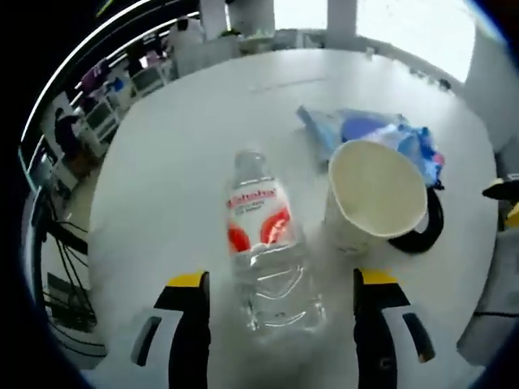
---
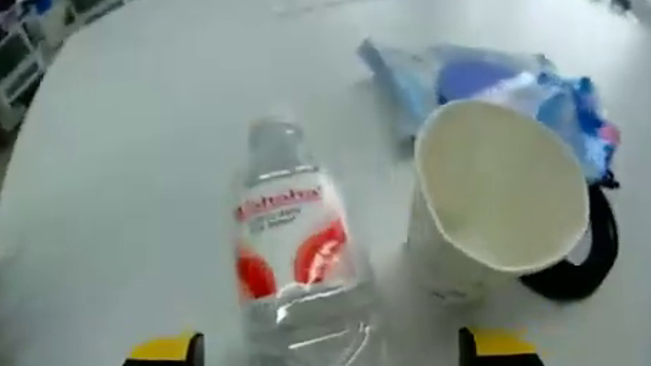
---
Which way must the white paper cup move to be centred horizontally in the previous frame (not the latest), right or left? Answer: left
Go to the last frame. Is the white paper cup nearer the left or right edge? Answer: right
